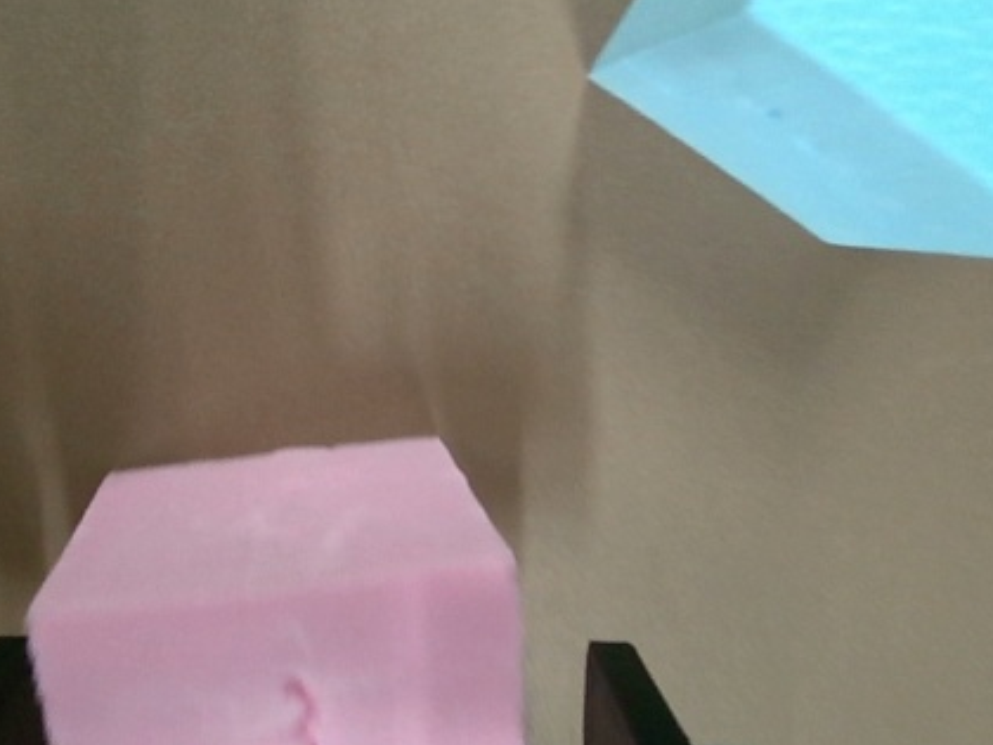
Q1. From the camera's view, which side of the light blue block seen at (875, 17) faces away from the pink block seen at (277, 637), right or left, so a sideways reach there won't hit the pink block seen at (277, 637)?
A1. right

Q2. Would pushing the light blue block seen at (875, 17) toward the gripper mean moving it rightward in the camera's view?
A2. no

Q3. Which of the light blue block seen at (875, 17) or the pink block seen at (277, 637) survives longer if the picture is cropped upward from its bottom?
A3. the light blue block

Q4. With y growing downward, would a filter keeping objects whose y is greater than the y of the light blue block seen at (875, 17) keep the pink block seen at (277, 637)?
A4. yes

